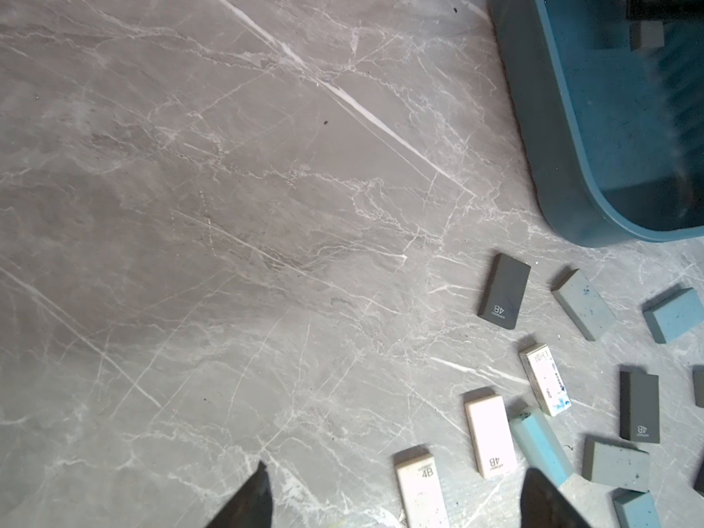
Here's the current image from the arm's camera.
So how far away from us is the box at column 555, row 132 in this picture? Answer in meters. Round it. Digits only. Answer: 0.21
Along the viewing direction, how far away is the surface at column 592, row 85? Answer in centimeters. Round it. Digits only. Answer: 28
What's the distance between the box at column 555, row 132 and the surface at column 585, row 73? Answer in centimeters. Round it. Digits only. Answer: 12
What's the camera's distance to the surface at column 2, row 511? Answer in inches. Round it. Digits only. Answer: 8
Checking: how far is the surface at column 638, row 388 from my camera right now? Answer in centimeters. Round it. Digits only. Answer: 23
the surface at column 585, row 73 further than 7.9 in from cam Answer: yes
